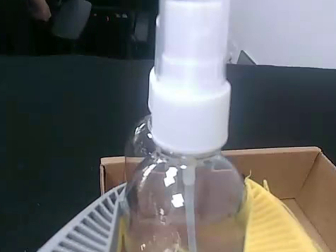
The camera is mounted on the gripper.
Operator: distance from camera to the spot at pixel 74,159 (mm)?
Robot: 271 mm
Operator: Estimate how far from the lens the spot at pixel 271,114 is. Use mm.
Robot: 379 mm
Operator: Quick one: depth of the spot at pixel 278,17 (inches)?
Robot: 45.2 in
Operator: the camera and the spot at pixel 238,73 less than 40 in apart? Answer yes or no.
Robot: Yes
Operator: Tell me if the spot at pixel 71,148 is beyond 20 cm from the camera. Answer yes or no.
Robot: Yes
